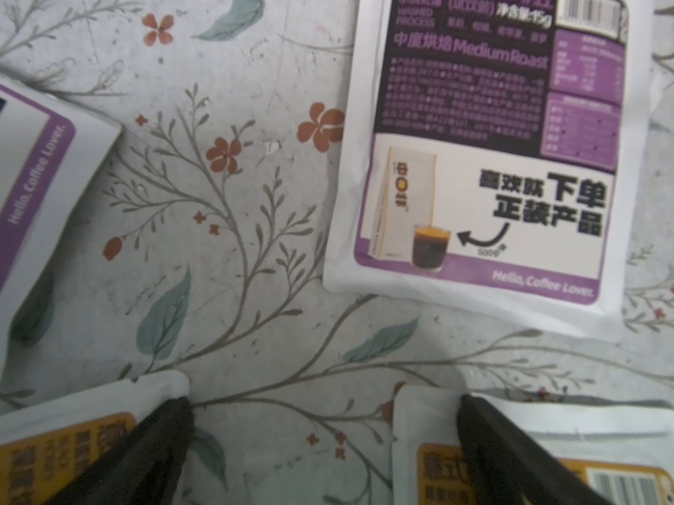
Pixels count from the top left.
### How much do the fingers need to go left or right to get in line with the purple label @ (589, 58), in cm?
Right by 8.4 cm

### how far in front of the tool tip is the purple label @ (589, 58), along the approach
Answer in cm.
4.2 cm

